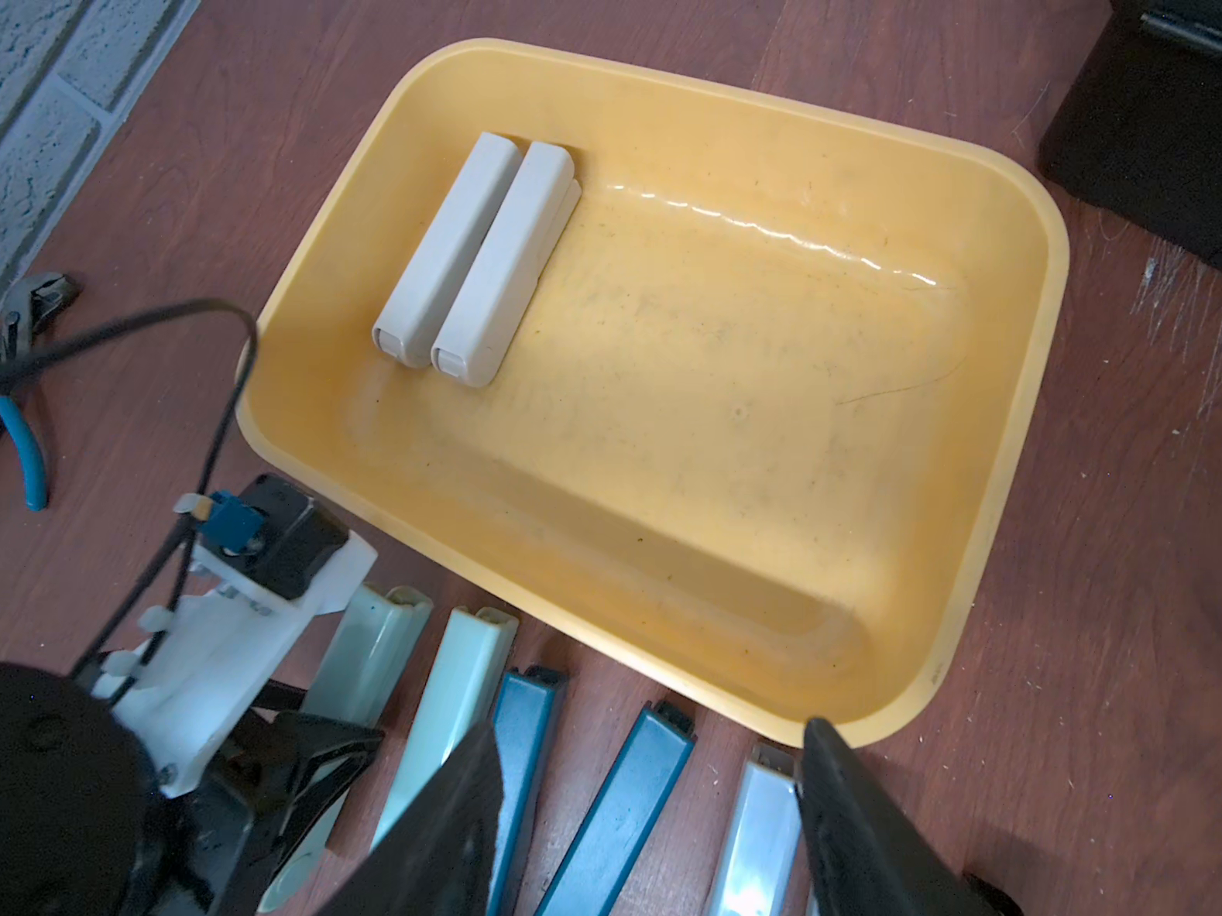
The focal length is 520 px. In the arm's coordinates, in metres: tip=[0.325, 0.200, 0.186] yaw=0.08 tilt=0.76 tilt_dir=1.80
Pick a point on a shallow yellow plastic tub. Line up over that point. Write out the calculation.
Shallow yellow plastic tub: pixel (722, 472)
Where the gripper would land: (699, 686)
Gap right in the image ≈ 0.011 m
Gap up in the image ≈ 0.094 m
Image right, in the arm's axes = (cos(yaw), sin(yaw)) = (cos(0.08), sin(0.08)) = (0.997, 0.080)
Image up, in the arm's axes = (-sin(yaw), cos(yaw)) = (-0.080, 0.997)
Move = gap right × image right + gap up × image up = 0.011 × (0.997, 0.080) + 0.094 × (-0.080, 0.997) = (0.003, 0.095) m
New position = tip + move = (0.325, 0.200) + (0.003, 0.095) = (0.328, 0.295) m
Length of the move = √(0.003² + 0.095²) = 0.095 m
Lined up already (within 0.02 m)? 0.095 ≥ 0.02, so no
